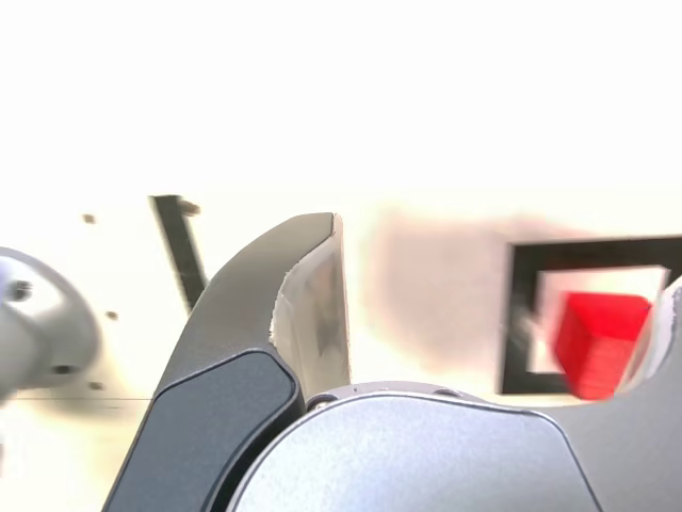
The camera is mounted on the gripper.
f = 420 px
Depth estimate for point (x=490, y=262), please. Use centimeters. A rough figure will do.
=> About 22 centimeters
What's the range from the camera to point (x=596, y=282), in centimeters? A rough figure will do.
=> About 22 centimeters
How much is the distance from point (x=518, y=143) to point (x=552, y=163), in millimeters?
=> About 20 millimeters
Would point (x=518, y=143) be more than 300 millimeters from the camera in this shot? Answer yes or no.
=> No
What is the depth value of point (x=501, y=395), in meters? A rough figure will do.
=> About 0.26 meters
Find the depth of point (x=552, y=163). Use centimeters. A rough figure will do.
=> About 20 centimeters
